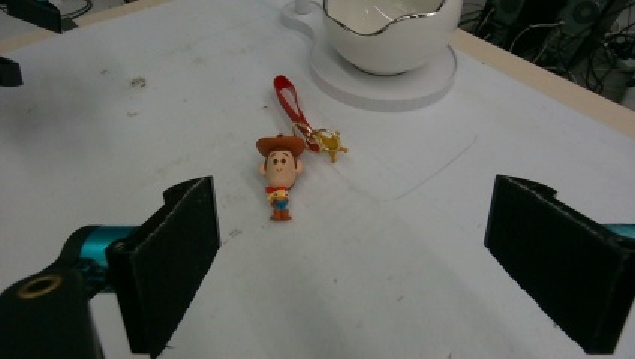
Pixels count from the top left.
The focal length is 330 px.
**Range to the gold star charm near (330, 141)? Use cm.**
27.7 centimeters

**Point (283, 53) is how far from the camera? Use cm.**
39.9 centimeters

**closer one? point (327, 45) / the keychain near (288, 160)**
the keychain near (288, 160)

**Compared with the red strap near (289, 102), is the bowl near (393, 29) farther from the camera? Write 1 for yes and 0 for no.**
0

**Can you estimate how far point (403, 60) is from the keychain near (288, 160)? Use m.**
0.148 meters

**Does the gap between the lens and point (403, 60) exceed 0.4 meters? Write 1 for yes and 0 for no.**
0

